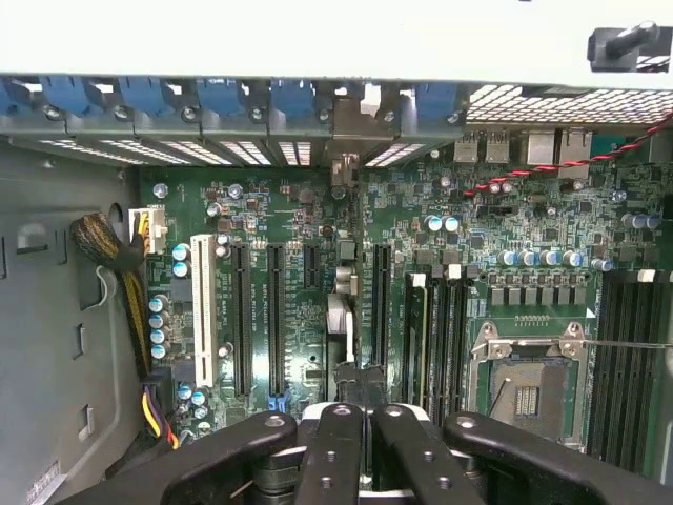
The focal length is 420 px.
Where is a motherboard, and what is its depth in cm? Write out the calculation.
Position in the image: (487, 300)
Endpoints: (150, 293), (665, 314)
Size in the image = sqrt((665 - 150)^2 + (314 - 293)^2) = 515 px
Real size ≈ 31.6 cm
Depth = focal length * real size / size in the image = 420 * 31.6 / 515 = 25.8 cm
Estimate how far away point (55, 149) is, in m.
0.150
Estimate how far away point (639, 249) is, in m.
0.253
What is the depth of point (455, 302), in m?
0.247
